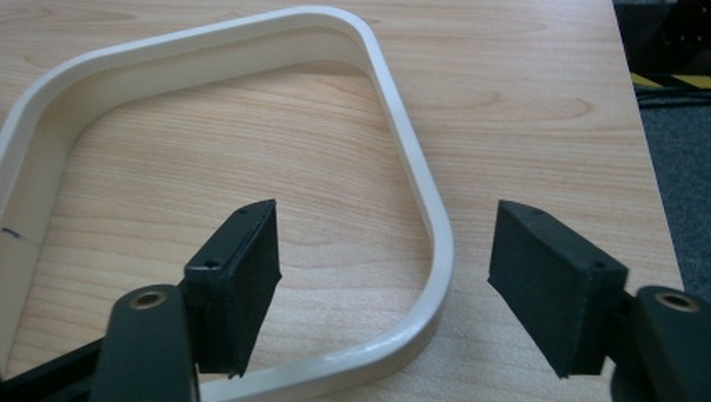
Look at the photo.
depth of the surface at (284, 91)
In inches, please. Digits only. 7.9
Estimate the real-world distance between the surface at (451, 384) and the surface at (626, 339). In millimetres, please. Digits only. 70
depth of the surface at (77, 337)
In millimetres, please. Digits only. 141
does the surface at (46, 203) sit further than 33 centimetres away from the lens no
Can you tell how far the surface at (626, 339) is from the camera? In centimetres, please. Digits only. 6.4
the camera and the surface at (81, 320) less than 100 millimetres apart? no
